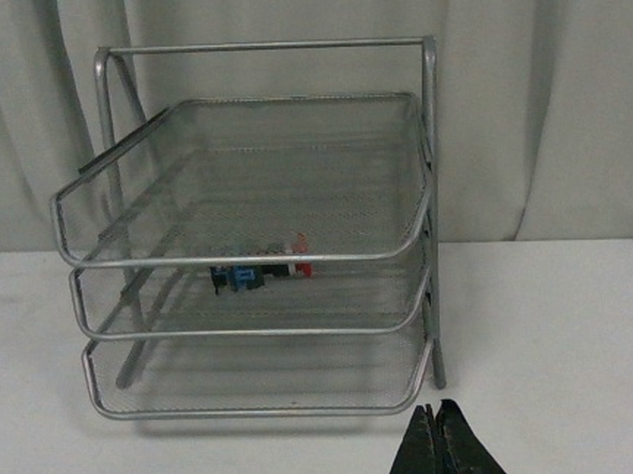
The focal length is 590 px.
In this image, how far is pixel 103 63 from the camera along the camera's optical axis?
54.9 cm

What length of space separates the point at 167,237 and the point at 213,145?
5.13 inches

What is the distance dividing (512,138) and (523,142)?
0.049 feet

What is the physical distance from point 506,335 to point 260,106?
0.355 m

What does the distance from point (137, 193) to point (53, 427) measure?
0.749 feet

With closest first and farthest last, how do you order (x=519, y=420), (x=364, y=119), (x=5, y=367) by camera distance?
(x=519, y=420) → (x=5, y=367) → (x=364, y=119)

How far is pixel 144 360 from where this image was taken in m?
0.551

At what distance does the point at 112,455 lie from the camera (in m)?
0.446

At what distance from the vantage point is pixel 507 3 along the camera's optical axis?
0.581 meters

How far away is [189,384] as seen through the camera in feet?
1.689

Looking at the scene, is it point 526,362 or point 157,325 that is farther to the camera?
point 157,325

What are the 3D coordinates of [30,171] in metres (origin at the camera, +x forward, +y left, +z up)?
(0.710, 0.331, 0.074)

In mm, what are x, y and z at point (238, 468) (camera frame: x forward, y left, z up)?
(421, 58, -171)

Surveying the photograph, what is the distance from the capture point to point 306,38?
61.4 centimetres

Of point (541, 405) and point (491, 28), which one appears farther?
point (491, 28)

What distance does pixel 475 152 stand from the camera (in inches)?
25.82

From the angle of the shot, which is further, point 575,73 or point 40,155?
point 40,155

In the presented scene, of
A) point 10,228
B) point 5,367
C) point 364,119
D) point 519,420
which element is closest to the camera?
point 519,420

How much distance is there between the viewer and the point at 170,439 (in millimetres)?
456

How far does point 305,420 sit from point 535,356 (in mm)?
216

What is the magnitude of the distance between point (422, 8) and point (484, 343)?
33.7 cm

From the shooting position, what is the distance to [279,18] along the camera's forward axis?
0.612 meters

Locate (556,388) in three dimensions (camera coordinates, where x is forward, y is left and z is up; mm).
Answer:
(469, -202, -128)
